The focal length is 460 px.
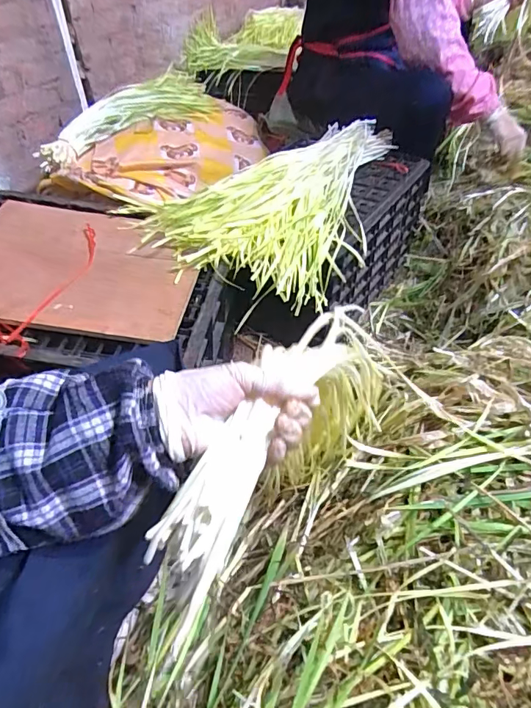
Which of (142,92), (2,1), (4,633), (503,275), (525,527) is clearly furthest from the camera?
(142,92)

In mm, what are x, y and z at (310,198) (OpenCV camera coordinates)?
(82, -288, 845)

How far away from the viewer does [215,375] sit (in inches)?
13.10

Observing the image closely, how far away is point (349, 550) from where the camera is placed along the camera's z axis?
52.8 centimetres

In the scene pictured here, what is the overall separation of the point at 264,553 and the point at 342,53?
3.998 feet

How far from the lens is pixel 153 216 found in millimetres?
780

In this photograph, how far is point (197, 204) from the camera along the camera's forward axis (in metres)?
0.75

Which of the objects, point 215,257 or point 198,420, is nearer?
point 198,420

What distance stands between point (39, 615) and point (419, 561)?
0.36 metres

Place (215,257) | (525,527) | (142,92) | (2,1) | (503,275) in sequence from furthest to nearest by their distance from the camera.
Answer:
(142,92) → (2,1) → (503,275) → (215,257) → (525,527)

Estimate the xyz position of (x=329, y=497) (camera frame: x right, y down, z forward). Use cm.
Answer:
(8.3, 18.7, 60.5)

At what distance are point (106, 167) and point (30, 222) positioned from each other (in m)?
0.36

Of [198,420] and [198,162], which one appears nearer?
[198,420]

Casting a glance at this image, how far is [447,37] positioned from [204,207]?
0.73m

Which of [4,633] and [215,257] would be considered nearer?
[4,633]

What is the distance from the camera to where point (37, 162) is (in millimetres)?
1222

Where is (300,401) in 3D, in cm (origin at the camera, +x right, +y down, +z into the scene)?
(2.5, 3.4, 32.8)

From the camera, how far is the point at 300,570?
0.54 meters

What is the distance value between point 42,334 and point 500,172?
103.6 cm

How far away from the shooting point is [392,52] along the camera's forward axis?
119.9 centimetres

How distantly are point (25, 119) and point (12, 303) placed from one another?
860 mm

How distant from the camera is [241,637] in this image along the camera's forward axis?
495mm

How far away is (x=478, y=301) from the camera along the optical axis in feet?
3.05
